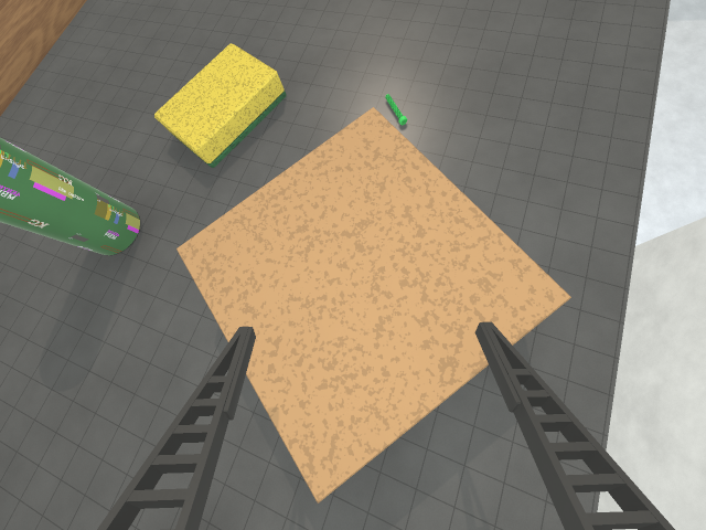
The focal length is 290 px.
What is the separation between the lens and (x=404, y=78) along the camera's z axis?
0.29 metres

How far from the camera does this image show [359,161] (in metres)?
0.20

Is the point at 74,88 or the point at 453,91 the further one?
the point at 74,88

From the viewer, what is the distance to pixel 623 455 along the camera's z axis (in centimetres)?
55.0

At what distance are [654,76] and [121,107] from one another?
0.55 m

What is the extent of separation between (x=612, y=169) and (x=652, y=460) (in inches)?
22.46

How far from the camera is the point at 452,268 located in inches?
6.58

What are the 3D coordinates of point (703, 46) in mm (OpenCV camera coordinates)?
(1471, -915, 1208)

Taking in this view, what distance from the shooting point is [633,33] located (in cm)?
27.3

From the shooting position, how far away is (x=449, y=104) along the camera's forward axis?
0.28 meters

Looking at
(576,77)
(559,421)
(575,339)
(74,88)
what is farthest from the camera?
(74,88)

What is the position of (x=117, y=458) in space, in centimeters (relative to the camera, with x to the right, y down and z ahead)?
(-18.8, 15.5, 23.0)

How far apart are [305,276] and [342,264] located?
0.96 inches

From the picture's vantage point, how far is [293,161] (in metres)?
0.28

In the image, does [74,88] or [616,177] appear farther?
[74,88]

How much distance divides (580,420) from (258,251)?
0.804ft

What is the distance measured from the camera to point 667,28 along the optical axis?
125.5cm
